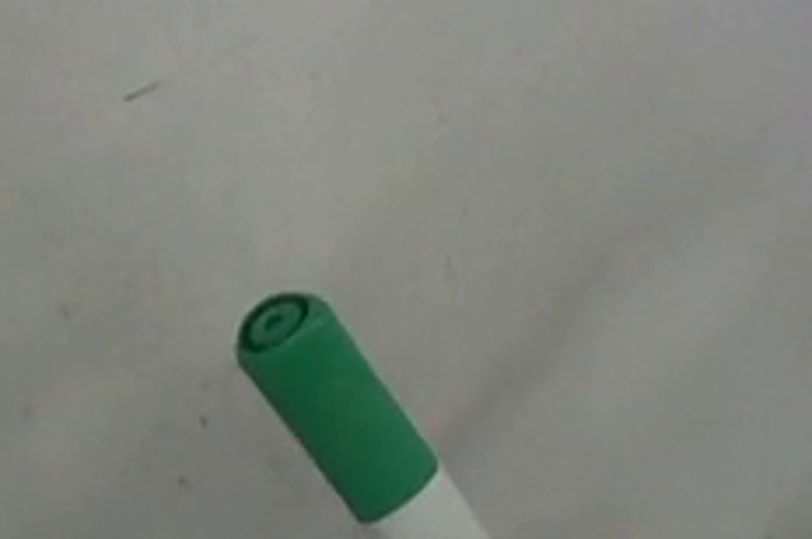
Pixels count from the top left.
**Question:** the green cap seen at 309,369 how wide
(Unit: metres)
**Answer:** 0.012 metres

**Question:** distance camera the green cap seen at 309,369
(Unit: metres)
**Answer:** 0.156 metres

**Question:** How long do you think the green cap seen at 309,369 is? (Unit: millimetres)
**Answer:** 31 millimetres

